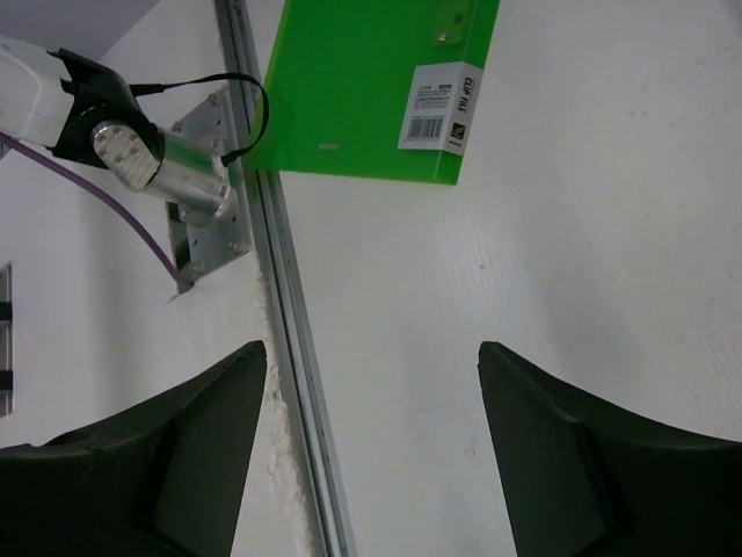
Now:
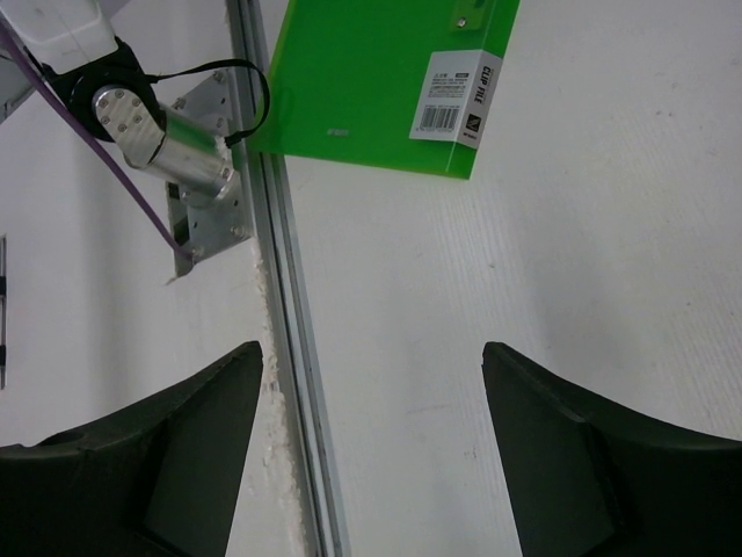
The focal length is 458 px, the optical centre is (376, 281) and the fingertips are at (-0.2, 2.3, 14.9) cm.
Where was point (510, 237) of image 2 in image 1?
[498, 238]
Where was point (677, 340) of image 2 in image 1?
[663, 329]
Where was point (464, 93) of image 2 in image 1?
[448, 103]
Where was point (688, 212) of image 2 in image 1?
[665, 206]
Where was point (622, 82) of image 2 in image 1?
[595, 86]
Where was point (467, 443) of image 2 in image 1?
[466, 441]
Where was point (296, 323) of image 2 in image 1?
[296, 332]
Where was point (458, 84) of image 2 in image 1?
[442, 95]
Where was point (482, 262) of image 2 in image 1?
[473, 264]
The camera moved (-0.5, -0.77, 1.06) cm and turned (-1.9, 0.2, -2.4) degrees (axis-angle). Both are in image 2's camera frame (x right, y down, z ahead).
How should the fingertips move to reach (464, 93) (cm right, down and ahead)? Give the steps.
Same point in image 1: (448, 103)
Lens distortion: small
Without the rotation = (448, 103) rotated by (1.9, -0.2, 2.4) degrees = (455, 89)
Shift in x = 455 - 464 = -9 px, too small to triangulate
Estimated depth ≈ 33.6 cm
Right of the camera = (x - centre x) * depth / focal length = (464 - 376) * 33.6 / 458 = 6.5 cm
Down from the camera = (y - centre y) * depth / focal length = (93 - 281) * 33.6 / 458 = -13.8 cm
From the fingertips = (right, down, depth) - fingertips = (6.5, -13.8, 33.6) - (-0.2, 2.3, 14.9) = (6.7, -16.1, 18.7) cm
Would the fingertips close on that exact spot? no
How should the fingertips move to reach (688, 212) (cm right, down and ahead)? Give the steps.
Same point in image 1: (665, 206)
Lens distortion: small
Without the rotation = (665, 206) rotated by (1.9, -0.2, 2.4) degrees = (668, 203)
Shift in x = 668 - 688 = -20 px
Pixels from centre = 668 - 376 = 292 px
Depth = (focal length * move right - pixels from centre * move ahead) / shift = (458 * (-0.5) - 292 * 1.06) / (-20) = (-229 - 309.52) / (-20) = -538.52 / (-20) = 26.9 cm
Right of the camera ≈ 18.6 cm
Down from the camera ≈ -4.1 cm
From the fingertips = (right, down, depth) - fingertips = (18.6, -4.1, 26.9) - (-0.2, 2.3, 14.9) = (18.8, -6.4, 12.0) cm
Would the fingertips close on that exact spot? no
